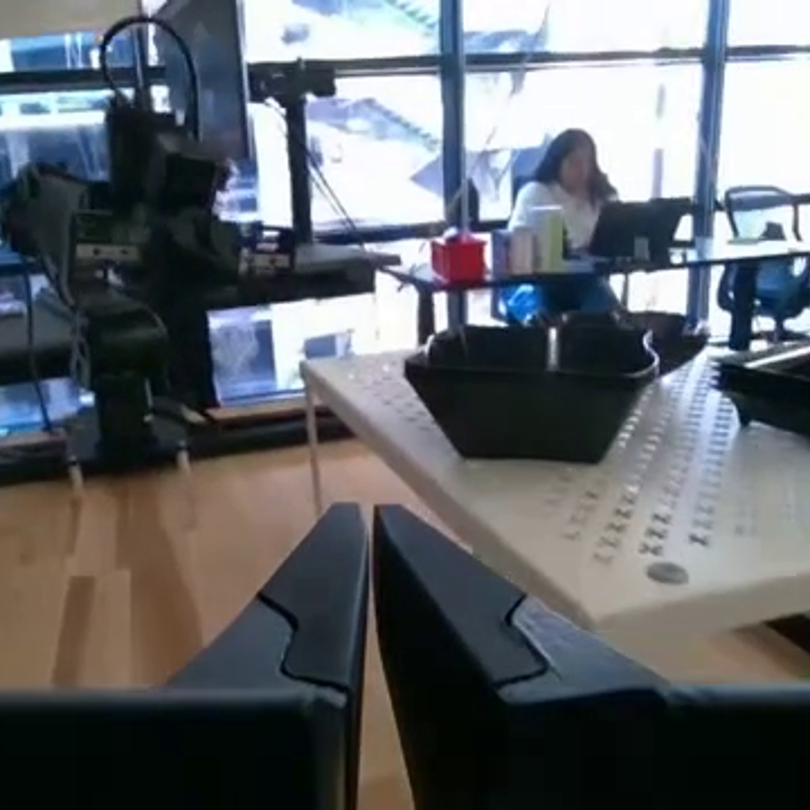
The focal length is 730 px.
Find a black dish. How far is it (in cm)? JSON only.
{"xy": [529, 394], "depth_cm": 25.1}
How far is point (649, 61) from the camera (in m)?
3.650
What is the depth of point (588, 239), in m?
2.737
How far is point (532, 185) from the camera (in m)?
2.902
